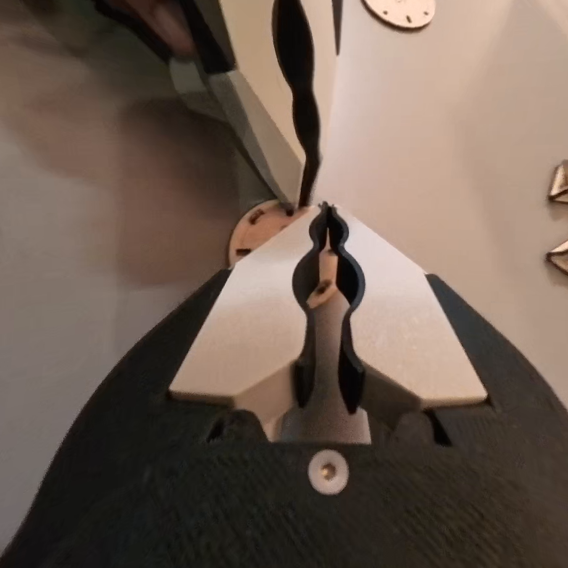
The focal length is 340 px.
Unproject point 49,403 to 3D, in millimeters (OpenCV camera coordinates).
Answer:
(-78, 39, 136)

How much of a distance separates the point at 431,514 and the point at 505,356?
37 millimetres

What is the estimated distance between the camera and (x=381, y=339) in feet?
0.25

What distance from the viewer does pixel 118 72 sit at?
0.521 ft

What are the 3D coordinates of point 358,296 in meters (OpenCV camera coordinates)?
(0.021, 0.003, 0.088)

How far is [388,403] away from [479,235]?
5.52 inches

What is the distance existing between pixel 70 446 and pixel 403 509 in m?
0.05

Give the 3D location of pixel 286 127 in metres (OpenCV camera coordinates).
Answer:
(0.002, -0.060, 0.121)

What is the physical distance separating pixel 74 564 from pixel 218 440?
0.072ft

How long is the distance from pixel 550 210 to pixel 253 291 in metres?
0.20

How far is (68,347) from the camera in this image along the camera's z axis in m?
0.14

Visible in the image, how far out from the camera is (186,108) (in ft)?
0.53

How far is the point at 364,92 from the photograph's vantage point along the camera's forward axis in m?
0.17

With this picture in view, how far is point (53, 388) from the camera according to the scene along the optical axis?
0.14 m

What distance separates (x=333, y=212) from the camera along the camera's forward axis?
0.12 meters

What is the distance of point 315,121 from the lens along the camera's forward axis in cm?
13.1

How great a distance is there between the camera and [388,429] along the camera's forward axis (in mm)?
77
